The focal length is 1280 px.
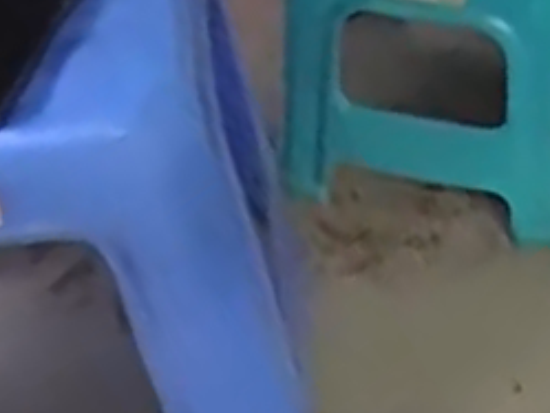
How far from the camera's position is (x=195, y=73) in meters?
0.645

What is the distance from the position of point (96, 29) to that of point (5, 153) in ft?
0.281

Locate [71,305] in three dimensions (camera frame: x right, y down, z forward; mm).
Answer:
(-160, 79, 1063)

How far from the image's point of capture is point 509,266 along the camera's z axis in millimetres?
1101

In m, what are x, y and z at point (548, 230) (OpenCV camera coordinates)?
(0.229, 0.021, 1.062)

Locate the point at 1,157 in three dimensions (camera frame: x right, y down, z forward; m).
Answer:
(-0.127, -0.023, 0.623)

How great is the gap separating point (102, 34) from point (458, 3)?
36.1 centimetres

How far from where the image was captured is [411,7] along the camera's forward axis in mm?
967

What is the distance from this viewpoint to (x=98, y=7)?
673 millimetres

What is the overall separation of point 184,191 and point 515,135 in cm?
41.0

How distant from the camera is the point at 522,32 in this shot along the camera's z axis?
0.940 metres

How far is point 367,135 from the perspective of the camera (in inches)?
42.29

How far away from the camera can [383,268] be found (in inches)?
43.25

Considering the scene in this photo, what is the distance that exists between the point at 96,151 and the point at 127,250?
76mm

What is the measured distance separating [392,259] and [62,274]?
27.1cm

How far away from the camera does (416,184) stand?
111.2 centimetres

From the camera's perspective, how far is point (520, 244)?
41.90 inches

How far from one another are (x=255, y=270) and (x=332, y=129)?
1.181 feet
